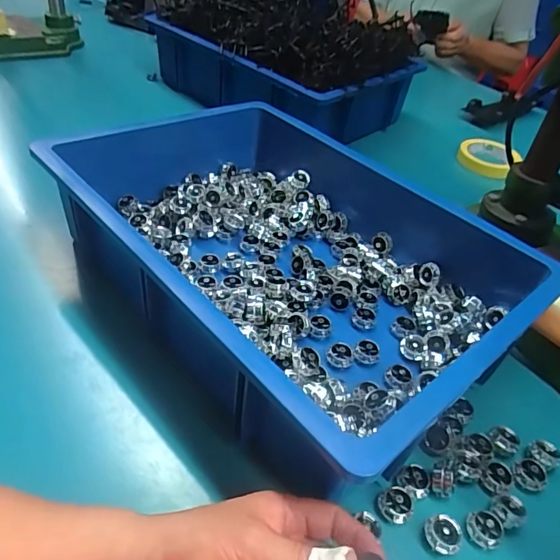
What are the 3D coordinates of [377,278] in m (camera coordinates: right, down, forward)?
(0.108, -0.002, 0.518)

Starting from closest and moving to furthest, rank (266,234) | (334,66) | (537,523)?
1. (537,523)
2. (266,234)
3. (334,66)

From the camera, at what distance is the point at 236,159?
659 mm

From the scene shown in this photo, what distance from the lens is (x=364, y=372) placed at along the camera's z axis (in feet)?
1.43

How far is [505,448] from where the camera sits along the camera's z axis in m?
0.40

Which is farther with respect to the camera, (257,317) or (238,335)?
(257,317)

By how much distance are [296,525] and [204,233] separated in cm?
35.5

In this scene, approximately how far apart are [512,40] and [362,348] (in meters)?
1.61

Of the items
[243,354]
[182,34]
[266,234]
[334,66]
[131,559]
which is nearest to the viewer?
[131,559]

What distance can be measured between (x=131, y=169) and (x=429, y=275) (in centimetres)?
44.0

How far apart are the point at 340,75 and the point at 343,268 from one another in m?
0.39

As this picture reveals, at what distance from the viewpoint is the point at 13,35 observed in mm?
1113

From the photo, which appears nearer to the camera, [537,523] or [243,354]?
[243,354]

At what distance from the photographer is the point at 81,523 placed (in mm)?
259

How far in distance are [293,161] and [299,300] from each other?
0.24 m

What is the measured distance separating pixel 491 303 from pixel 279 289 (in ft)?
0.71

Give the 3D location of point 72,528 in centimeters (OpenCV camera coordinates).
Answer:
(-11.4, 13.6, 25.6)

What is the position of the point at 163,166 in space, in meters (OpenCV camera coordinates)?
(-0.168, -0.164, 0.677)

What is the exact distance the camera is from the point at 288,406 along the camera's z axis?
27.5 cm

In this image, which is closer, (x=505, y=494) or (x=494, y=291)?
(x=505, y=494)

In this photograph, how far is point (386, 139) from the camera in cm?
95.8

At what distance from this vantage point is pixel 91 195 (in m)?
0.42

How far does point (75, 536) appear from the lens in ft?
0.82
